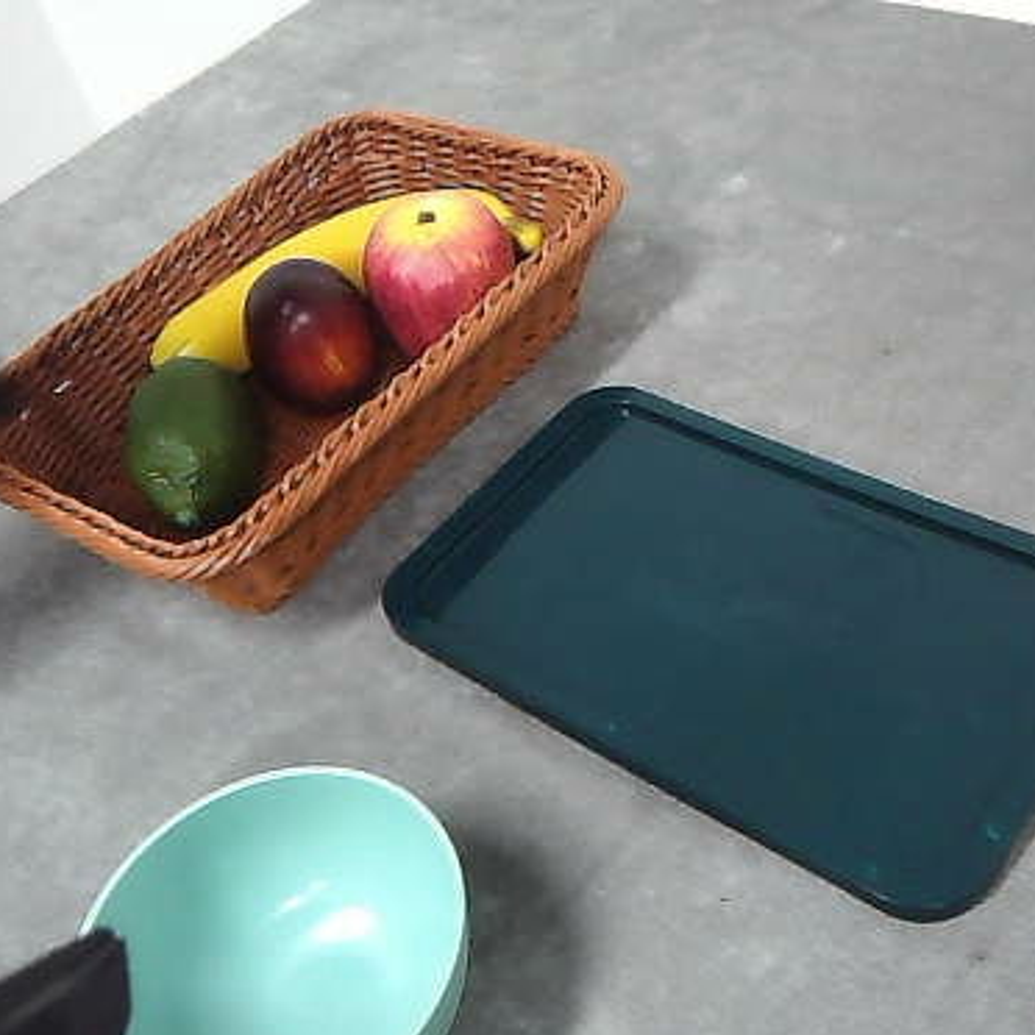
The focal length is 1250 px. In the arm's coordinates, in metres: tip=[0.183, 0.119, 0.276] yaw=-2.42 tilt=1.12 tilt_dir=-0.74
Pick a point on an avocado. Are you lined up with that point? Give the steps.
Avocado: at (196, 435)
Where the gripper would land if lowered vertically: below the picture
Offset right in the picture ≈ -0.200 m
Offset up in the picture ≈ 0.349 m
Picture right, in the arm's axes = (cos(yaw), sin(yaw)) = (cos(-2.42), sin(-2.42)) = (-0.751, -0.661)
Picture up, in the arm's axes = (-sin(yaw), cos(yaw)) = (0.661, -0.751)
Move = offset right × picture right + offset up × picture up = -0.200 × (-0.751, -0.661) + 0.349 × (0.661, -0.751) = (0.381, -0.130) m
New position = tip + move = (0.183, 0.119) + (0.381, -0.130) = (0.564, -0.011) m
Length of the move = √(0.381² + (-0.130)²) = 0.403 m
Lined up (within 0.02 m)? 0.403 ≥ 0.02, so no
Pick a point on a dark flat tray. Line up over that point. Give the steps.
Dark flat tray: at (774, 627)
Where the gripper would land if lowered vertically: below the picture
Offset right in the picture ≈ 0.020 m
Offset up in the picture ≈ 0.269 m
Picture right, in the arm's axes = (cos(yaw), sin(yaw)) = (cos(-2.42), sin(-2.42)) = (-0.751, -0.661)
Picture up, in the arm's axes = (-sin(yaw), cos(yaw)) = (0.661, -0.751)
Move = offset right × picture right + offset up × picture up = 0.020 × (-0.751, -0.661) + 0.269 × (0.661, -0.751) = (0.163, -0.215) m
New position = tip + move = (0.183, 0.119) + (0.163, -0.215) = (0.346, -0.096) m
Length of the move = √(0.163² + (-0.215)²) = 0.270 m
Lined up before the move (within 0.02 m)? 0.270 ≥ 0.02, so no
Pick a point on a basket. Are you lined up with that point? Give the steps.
Basket: at (513, 310)
Where the gripper would land if lowered vertically: below the picture
Offset right in the picture ≈ -0.072 m
Offset up in the picture ≈ 0.408 m
Picture right, in the arm's axes = (cos(yaw), sin(yaw)) = (cos(-2.42), sin(-2.42)) = (-0.751, -0.661)
Picture up, in the arm's axes = (-sin(yaw), cos(yaw)) = (0.661, -0.751)
Move = offset right × picture right + offset up × picture up = -0.072 × (-0.751, -0.661) + 0.408 × (0.661, -0.751) = (0.324, -0.259) m
New position = tip + move = (0.183, 0.119) + (0.324, -0.259) = (0.507, -0.140) m
Length of the move = √(0.324² + (-0.259)²) = 0.415 m
Lined up (within 0.02 m)? 0.415 ≥ 0.02, so no
